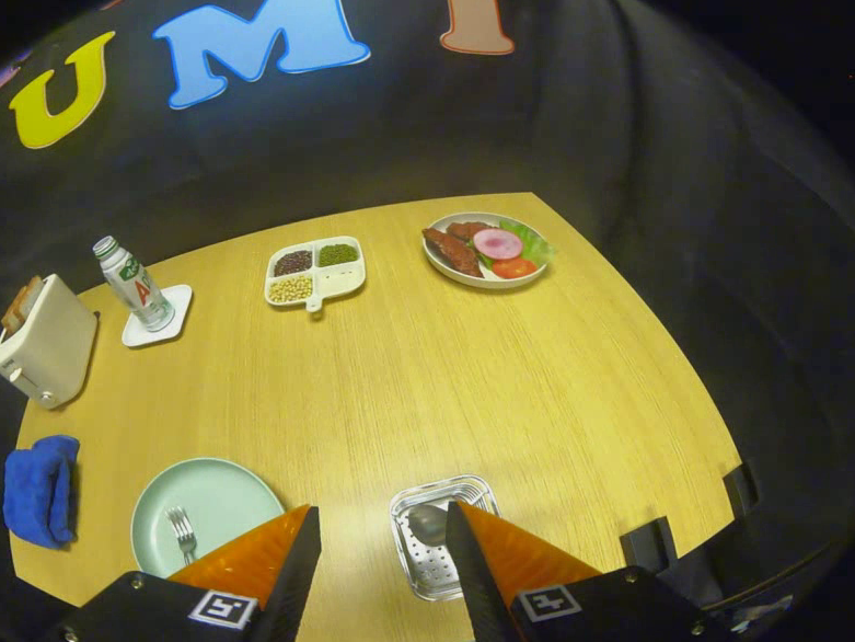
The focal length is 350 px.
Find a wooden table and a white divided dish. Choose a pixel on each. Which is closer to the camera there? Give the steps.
Wooden table: pixel (441, 389), depth: about 40.9 cm
White divided dish: pixel (315, 272), depth: about 55.7 cm
Depths: 40.9 < 55.7
Closer: wooden table
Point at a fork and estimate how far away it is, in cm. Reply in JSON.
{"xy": [183, 534], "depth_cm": 29.8}
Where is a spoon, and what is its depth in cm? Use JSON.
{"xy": [426, 525], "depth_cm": 28.4}
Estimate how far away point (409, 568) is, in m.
0.27
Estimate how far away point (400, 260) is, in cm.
57.6
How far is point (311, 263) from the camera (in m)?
0.58
